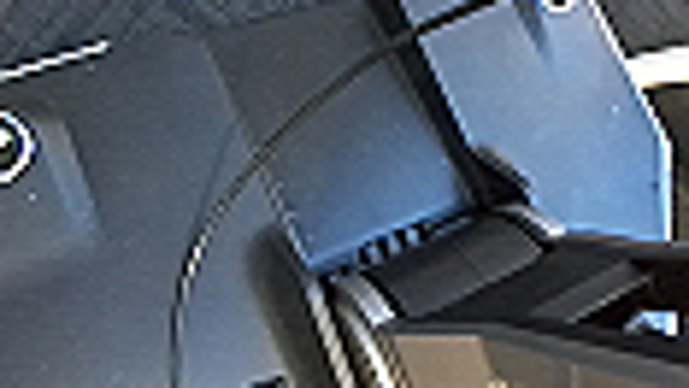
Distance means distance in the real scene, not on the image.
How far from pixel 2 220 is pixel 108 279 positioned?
0.082m

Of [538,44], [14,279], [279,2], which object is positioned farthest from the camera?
[279,2]

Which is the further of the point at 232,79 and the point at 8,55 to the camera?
the point at 8,55

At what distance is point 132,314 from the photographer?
0.373m

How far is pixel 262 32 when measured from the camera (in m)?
0.459

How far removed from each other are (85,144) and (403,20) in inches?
11.46

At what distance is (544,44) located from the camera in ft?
1.694

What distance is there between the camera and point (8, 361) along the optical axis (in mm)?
352

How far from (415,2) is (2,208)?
1.239ft

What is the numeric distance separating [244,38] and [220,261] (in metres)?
0.194

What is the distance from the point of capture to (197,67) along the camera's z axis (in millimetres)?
425

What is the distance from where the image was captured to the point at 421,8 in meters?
0.490

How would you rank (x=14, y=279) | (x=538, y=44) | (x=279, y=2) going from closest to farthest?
(x=14, y=279), (x=538, y=44), (x=279, y=2)

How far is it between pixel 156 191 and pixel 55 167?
0.071m

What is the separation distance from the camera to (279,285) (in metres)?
0.401

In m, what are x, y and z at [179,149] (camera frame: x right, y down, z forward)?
(-0.126, -0.034, 0.406)

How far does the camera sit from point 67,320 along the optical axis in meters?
0.364

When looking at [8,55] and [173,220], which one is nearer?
[173,220]

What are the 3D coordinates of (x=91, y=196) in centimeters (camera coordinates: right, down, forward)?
(-18.3, 0.2, 38.4)

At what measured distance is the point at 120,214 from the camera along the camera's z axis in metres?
0.386

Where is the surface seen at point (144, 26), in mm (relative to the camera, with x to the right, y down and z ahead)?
(-258, -217, 680)

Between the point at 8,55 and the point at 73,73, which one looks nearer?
the point at 73,73

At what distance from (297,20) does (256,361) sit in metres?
0.293
